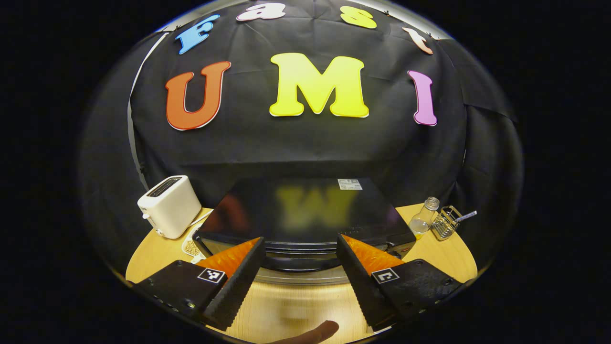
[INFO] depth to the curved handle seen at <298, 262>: 15.4 centimeters
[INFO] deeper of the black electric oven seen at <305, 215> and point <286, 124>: point <286, 124>
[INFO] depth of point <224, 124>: 41.9 centimeters
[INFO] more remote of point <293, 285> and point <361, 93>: point <361, 93>
